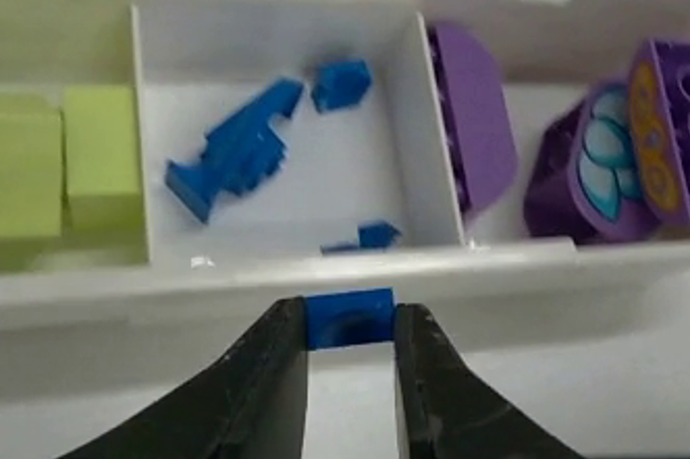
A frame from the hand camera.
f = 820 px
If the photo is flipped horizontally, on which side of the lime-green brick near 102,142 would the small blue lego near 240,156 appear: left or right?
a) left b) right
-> a
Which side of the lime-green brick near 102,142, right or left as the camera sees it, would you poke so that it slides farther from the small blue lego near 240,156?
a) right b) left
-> a
